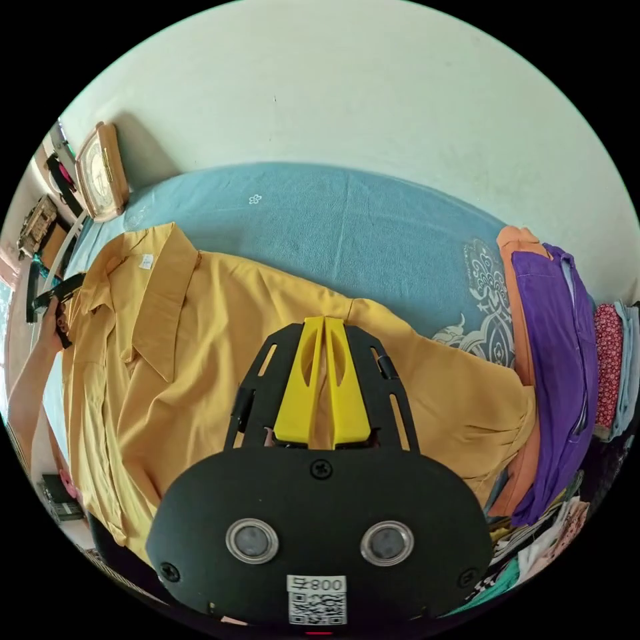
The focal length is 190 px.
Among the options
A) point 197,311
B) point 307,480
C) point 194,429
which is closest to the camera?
point 307,480

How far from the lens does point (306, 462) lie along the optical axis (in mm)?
46

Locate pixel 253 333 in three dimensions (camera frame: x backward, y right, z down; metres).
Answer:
(-0.196, -0.071, 0.009)

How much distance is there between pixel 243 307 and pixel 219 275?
2.29 inches

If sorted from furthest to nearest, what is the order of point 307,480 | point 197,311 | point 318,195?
point 318,195, point 197,311, point 307,480

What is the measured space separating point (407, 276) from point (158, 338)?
33.2 cm

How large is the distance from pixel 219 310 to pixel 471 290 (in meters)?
0.34

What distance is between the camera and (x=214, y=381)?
0.18 meters

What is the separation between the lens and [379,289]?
0.711 feet

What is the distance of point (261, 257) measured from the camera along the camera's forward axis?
23.5 centimetres

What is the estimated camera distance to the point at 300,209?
0.26 metres

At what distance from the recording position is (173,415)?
173mm

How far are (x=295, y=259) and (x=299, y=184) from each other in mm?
168

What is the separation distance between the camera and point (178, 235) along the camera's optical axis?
0.20 meters

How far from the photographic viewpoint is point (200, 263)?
234 millimetres

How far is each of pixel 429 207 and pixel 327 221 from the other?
0.632 ft

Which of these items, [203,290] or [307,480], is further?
[203,290]

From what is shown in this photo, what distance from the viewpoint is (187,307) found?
21.7cm

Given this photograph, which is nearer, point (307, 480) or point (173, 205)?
point (307, 480)

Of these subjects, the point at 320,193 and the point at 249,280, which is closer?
the point at 249,280

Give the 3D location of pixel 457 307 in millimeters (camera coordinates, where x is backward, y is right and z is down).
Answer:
(-208, 184, -24)

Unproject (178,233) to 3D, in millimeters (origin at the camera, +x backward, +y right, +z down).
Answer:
(-203, -200, -130)

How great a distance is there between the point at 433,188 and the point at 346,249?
271 mm
